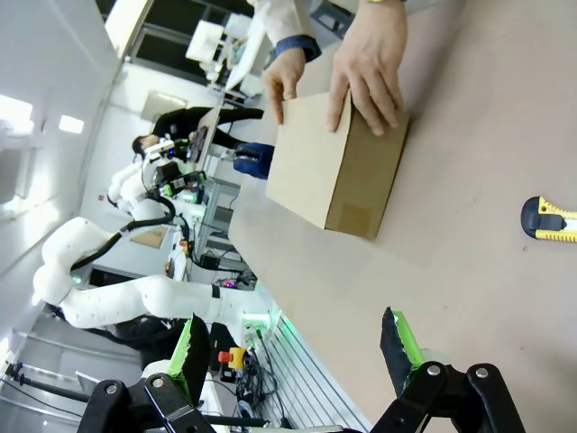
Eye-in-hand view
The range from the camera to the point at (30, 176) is 103.5 in.
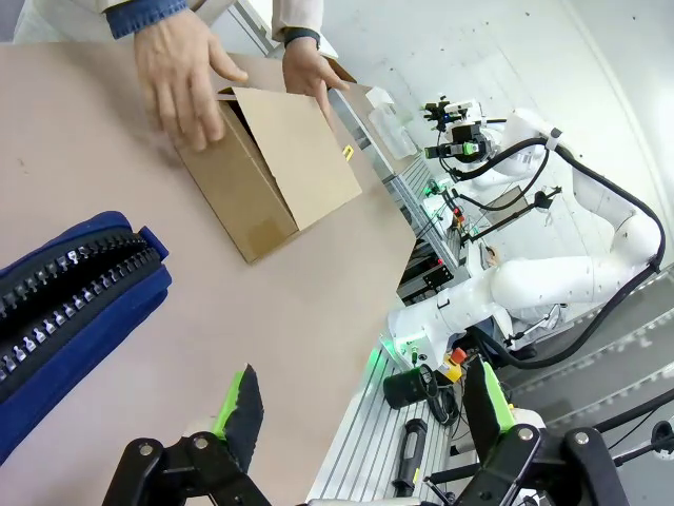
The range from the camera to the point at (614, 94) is 98.1 in.
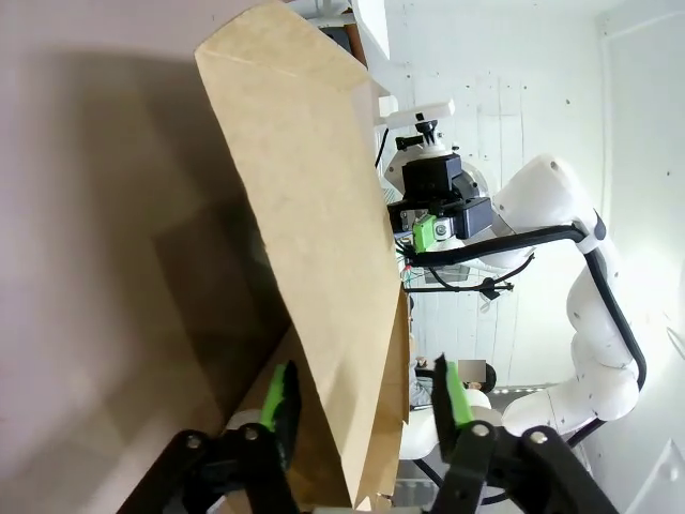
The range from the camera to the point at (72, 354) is 4.4 in.
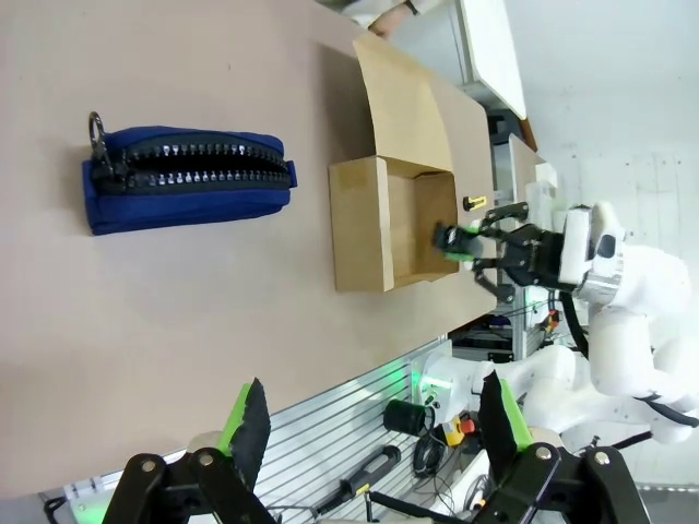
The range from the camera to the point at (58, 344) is 11.2 in.
